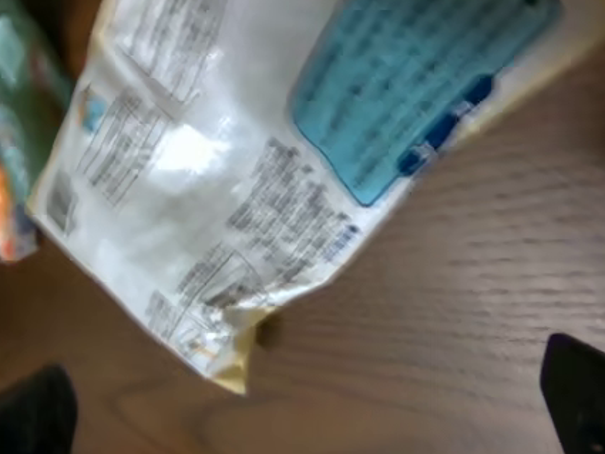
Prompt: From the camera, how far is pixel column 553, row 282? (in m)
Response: Roughly 0.141 m.

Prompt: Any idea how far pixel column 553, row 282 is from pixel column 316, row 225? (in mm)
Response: Roughly 75 mm.

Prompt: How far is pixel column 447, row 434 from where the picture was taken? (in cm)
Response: Roughly 18.5 cm.

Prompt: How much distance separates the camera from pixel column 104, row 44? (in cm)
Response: Roughly 14.2 cm.

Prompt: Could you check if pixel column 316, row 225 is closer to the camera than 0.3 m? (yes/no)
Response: Yes.

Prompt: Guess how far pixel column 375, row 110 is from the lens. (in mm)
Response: Roughly 106 mm.

